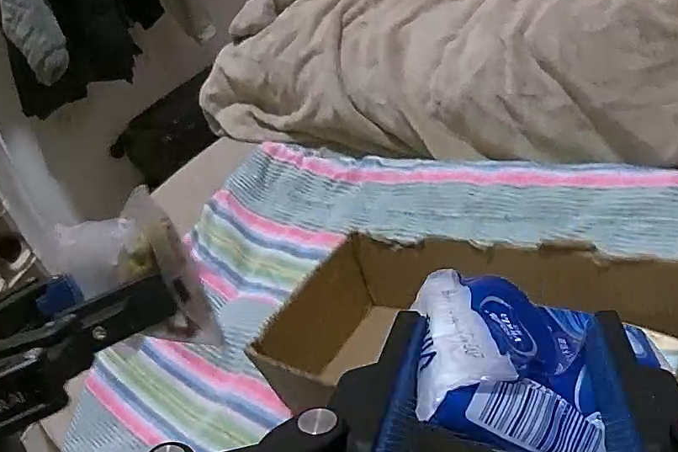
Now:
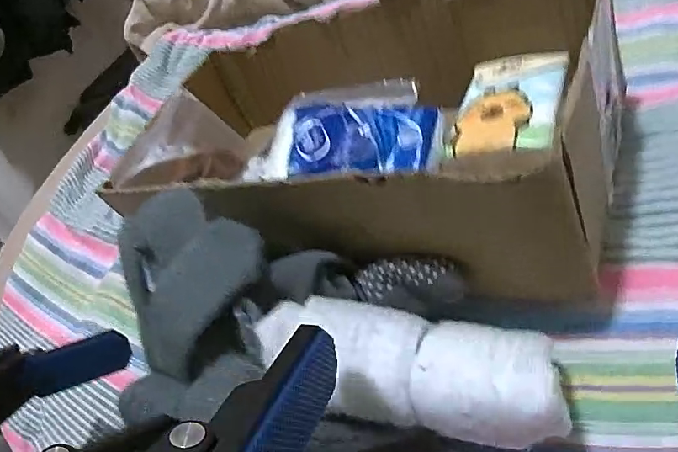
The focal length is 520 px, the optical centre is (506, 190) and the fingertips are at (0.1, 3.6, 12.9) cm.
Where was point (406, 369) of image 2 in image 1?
out of view
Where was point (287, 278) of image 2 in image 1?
out of view
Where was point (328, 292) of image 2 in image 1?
out of view
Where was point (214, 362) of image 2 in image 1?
out of view
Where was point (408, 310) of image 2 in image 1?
out of view
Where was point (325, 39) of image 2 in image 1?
[474, 256]
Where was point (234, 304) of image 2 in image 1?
out of view
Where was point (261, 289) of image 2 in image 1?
out of view
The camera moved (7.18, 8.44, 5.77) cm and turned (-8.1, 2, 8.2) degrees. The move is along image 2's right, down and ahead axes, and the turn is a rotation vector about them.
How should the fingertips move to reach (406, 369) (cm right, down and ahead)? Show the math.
In image 1: out of view, so can't triangulate
Depth ≈ 13.2 cm
Right of the camera ≈ -2.7 cm
Down from the camera ≈ 4.8 cm
Offset = (right, down, depth) - fingertips = (-2.7, 4.8, 13.2) - (0.1, 3.6, 12.9) = (-2.8, 1.2, 0.3) cm
Would the fingertips close on that exact spot? maybe
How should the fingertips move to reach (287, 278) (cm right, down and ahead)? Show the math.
In image 1: out of view, so can't triangulate
Depth ≈ 15.4 cm
Right of the camera ≈ -7.0 cm
Down from the camera ≈ 2.8 cm
Offset = (right, down, depth) - fingertips = (-7.0, 2.8, 15.4) - (0.1, 3.6, 12.9) = (-7.1, -0.8, 2.5) cm
Would the fingertips close on that exact spot? no
